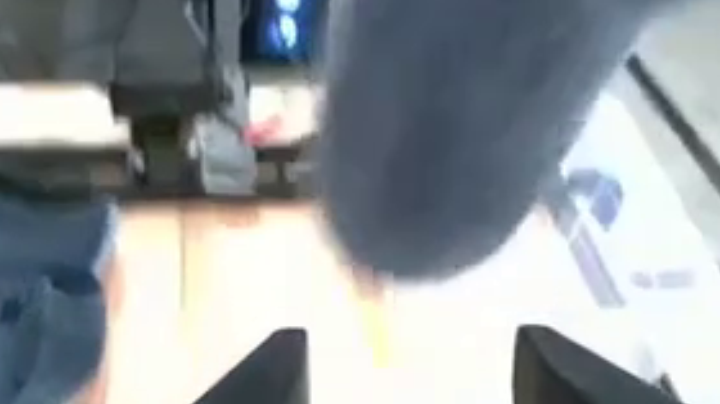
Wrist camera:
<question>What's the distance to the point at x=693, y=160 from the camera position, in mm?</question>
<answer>Depth: 2460 mm.</answer>
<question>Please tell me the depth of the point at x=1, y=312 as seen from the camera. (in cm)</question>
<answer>About 61.2 cm from the camera.</answer>
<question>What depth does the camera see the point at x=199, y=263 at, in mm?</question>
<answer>The camera is 697 mm from the point at x=199, y=263.</answer>
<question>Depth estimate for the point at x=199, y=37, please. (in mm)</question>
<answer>Somewhere near 646 mm.</answer>
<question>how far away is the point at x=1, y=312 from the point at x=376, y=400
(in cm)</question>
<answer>About 28.5 cm apart.</answer>
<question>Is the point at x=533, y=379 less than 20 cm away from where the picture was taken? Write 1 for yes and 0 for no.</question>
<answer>1</answer>
